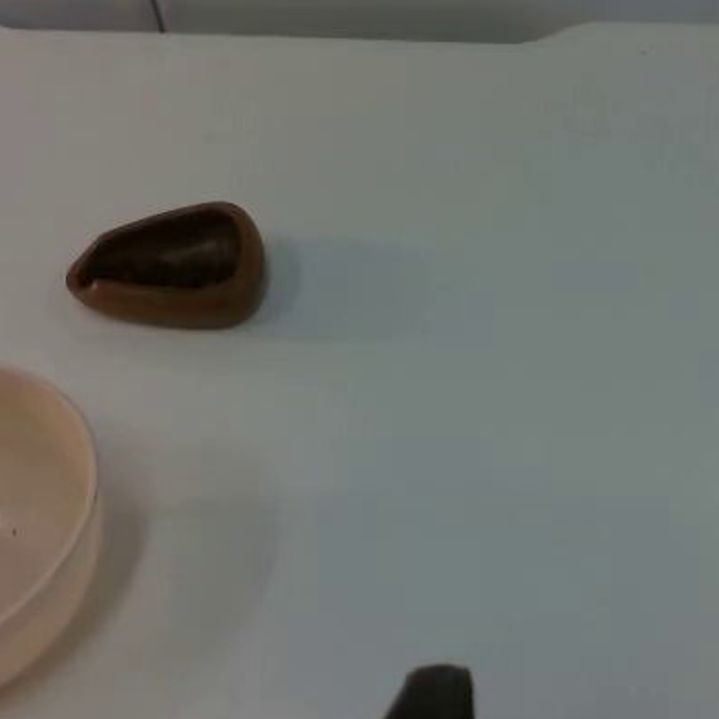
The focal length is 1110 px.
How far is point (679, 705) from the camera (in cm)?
41.1
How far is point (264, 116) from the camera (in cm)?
66.8
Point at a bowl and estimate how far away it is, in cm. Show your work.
Position in the image: (17, 452)
Endpoints: (19, 370), (19, 672)
Span in pixels = 672 − 370 = 302 px
Physical span ≈ 11.6 cm
Depth = focal length × physical span / span in pixels = 1110 × 11.6 / 302 = 42.6 cm
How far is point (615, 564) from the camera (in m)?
0.452
